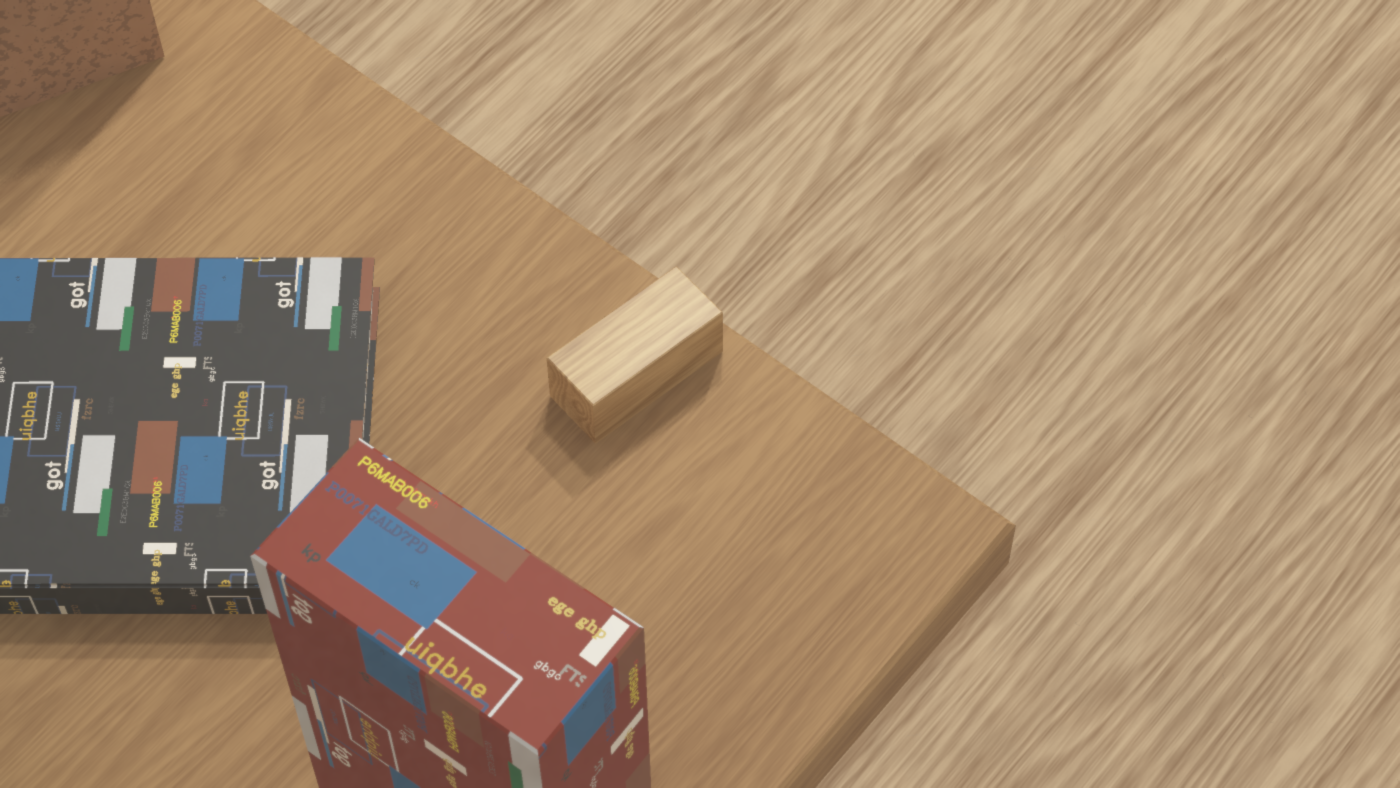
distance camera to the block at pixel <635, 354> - 90.5 cm.
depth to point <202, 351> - 91.2 cm.
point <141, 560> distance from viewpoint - 87.4 cm.
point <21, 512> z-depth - 88.3 cm.
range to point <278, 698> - 87.1 cm.
